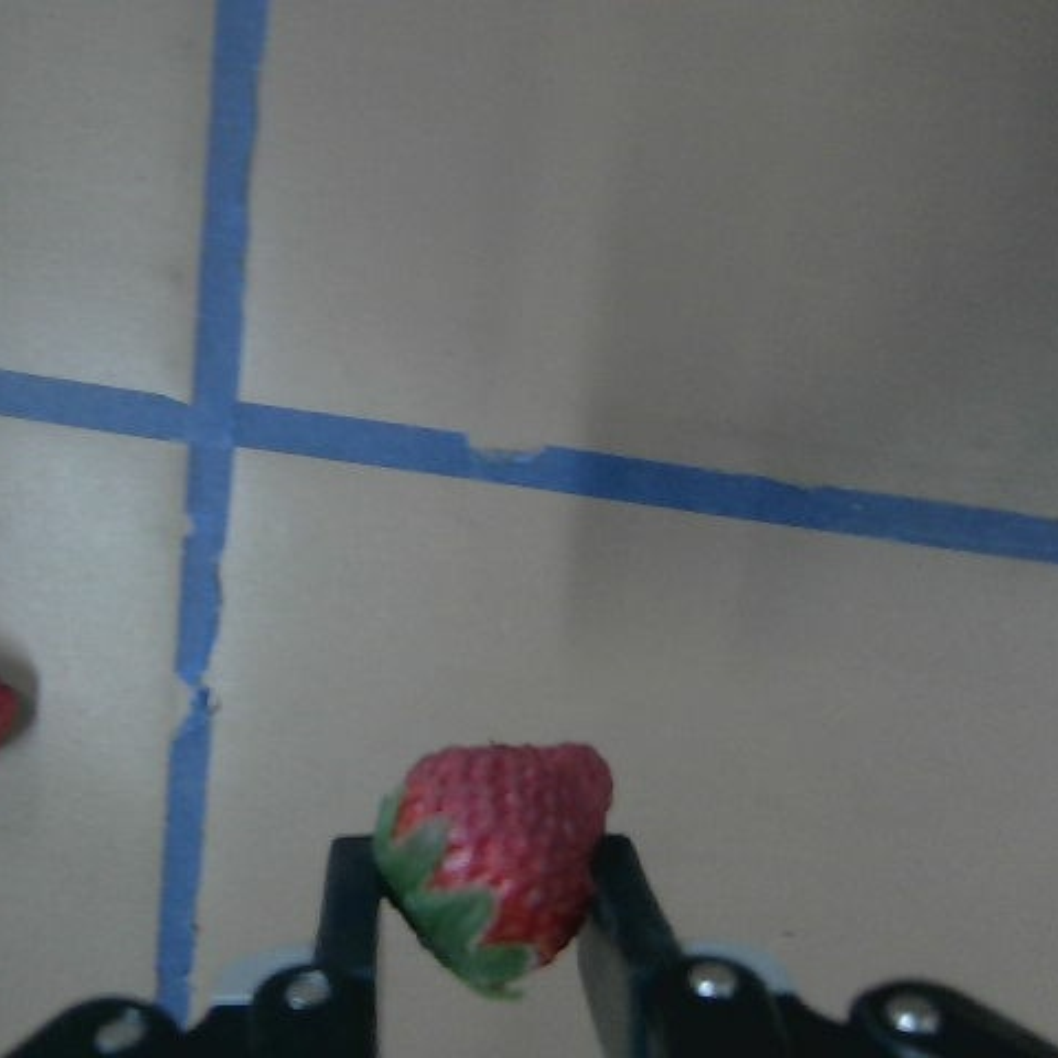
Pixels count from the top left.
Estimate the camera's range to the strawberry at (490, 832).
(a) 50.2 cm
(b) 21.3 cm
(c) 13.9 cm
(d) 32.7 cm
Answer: (c)
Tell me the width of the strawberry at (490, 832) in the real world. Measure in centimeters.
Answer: 3.1 cm
